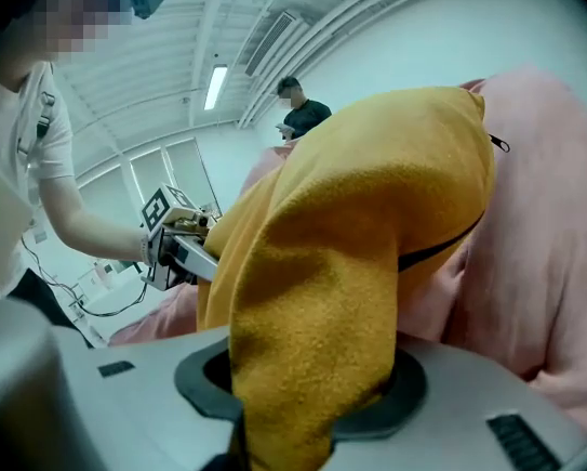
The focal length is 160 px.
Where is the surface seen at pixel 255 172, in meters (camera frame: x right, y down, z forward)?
(-0.103, -0.170, 0.424)

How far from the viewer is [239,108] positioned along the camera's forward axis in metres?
3.27

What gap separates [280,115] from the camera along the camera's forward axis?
2.98 meters

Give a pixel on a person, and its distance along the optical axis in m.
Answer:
[298, 101], 1.218 m

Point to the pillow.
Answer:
[335,263]

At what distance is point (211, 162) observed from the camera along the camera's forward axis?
3.67 m

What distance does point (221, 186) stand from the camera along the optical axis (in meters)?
3.86

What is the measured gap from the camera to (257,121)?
12.026 ft

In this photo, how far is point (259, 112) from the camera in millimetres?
3303

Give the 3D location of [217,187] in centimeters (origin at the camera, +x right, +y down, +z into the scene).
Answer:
(-188.8, -118.9, 383.0)

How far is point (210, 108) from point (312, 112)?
2.58 metres

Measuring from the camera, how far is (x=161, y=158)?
3.13m

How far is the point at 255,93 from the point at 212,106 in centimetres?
89.5

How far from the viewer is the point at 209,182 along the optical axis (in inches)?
149.02
